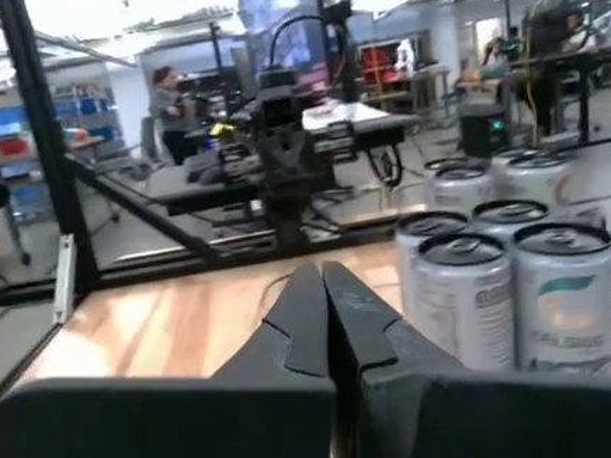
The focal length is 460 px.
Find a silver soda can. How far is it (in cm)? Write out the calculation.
Location: (462, 184)
Endpoints: (434, 183), (493, 194)
Apparent size = √((493 − 434)² + (194 − 183)²) = 60 px
Actual size ≈ 6.0 cm
Distance from the camera = focal length × actual size ÷ apparent size = 460 × 6.0 ÷ 60 = 46.0 cm
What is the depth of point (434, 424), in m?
0.044
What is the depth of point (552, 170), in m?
0.452
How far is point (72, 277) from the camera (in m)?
0.745
